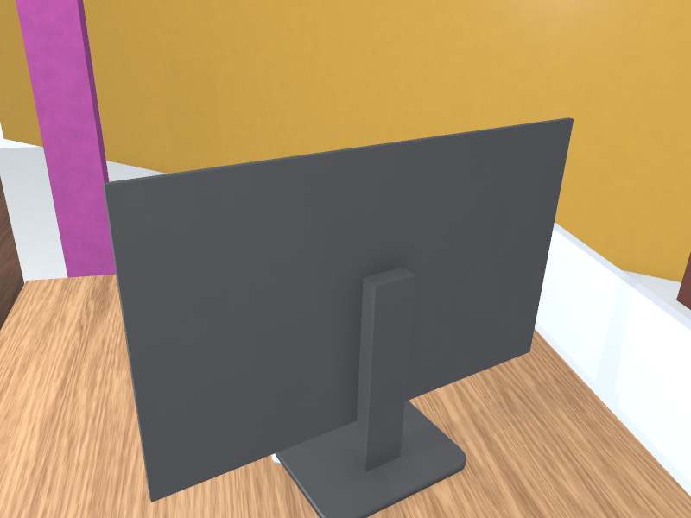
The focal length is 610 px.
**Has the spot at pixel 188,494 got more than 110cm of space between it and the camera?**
no

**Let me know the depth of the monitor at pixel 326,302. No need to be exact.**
From the lens, the monitor at pixel 326,302 is about 68cm away.

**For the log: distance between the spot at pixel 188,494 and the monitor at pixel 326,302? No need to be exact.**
Straight-line distance, the spot at pixel 188,494 to the monitor at pixel 326,302: 31cm.

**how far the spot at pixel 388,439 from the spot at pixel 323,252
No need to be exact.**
Going straight from the spot at pixel 388,439 to the spot at pixel 323,252 covers 29cm.

